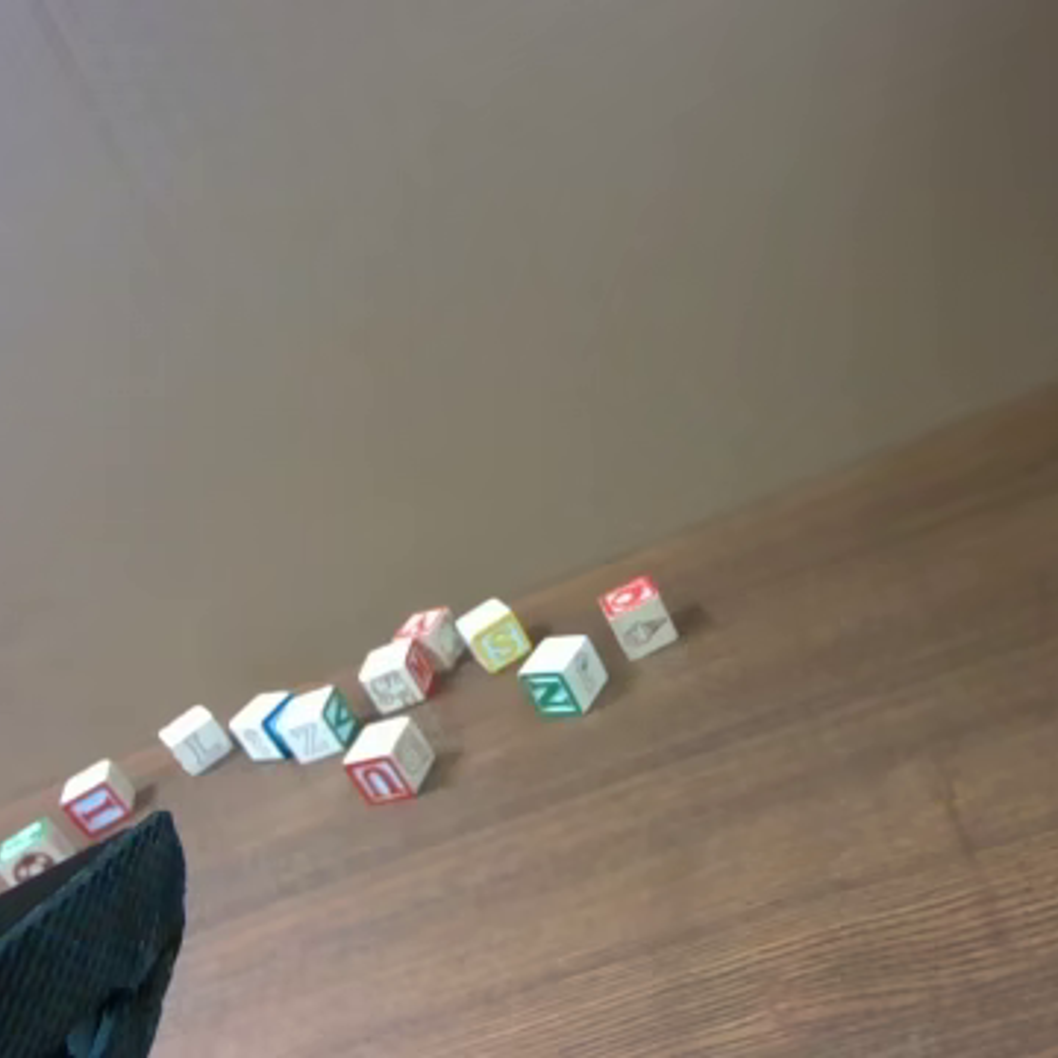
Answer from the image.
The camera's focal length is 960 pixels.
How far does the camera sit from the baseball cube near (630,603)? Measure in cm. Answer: 50.4cm, roughly.
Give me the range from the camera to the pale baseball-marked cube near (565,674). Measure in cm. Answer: Somewhere near 47.7cm.
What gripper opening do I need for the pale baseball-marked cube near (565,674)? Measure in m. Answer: About 0.040m, judging by the image.
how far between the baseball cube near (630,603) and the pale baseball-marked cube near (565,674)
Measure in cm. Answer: The distance is about 5.3cm.
